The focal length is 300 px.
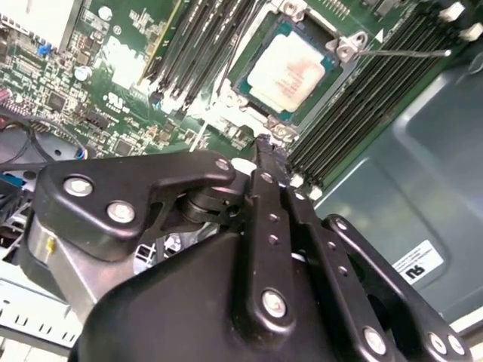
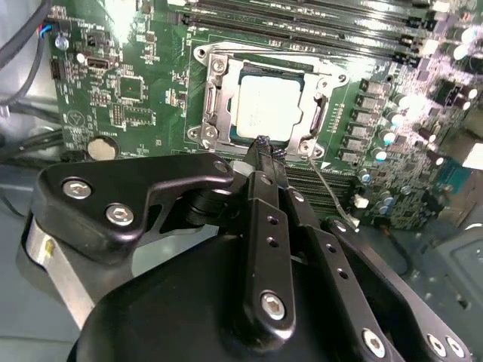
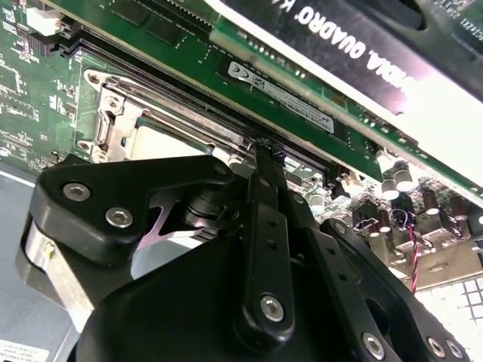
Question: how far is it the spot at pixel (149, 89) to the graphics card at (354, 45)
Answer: 0.114 m

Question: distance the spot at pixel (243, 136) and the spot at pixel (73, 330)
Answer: 0.162 m

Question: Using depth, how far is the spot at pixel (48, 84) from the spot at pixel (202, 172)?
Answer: 0.106 m

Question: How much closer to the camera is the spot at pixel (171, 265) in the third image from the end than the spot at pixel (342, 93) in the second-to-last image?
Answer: 0.136 m

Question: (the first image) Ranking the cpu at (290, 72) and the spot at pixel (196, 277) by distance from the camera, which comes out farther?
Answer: The cpu at (290, 72)

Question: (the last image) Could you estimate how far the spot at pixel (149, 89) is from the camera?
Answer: 0.139 m

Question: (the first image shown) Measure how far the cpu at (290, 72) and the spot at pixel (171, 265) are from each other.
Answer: 0.173 m

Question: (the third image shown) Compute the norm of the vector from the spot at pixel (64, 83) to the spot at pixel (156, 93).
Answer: 0.050 m

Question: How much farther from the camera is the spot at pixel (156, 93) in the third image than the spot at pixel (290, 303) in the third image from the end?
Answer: 0.077 m

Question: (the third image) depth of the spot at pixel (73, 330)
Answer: 0.187 m

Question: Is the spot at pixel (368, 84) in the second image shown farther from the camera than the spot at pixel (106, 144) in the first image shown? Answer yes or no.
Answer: No

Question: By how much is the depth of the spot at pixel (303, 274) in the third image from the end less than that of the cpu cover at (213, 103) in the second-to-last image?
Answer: 0.115 m

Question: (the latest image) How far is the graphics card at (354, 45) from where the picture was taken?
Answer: 0.044 m

